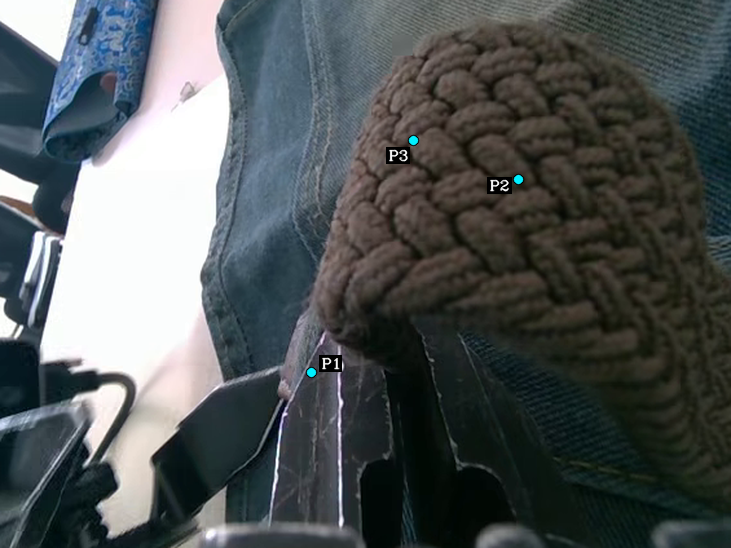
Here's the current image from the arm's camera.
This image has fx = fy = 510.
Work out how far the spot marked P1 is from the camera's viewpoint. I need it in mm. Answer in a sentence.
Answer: Along the camera's viewing axis, the spot marked P1 is 71 millimeters out.
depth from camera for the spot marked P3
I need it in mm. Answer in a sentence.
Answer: The spot marked P3 appears at a camera distance of 64 millimeters.
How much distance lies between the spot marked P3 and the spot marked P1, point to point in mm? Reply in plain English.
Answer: Straight-line distance, the spot marked P3 to the spot marked P1: 34 millimeters.
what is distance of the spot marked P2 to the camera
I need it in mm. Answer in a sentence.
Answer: Relative to the camera, the spot marked P2 sits at a depth of 60 millimeters.
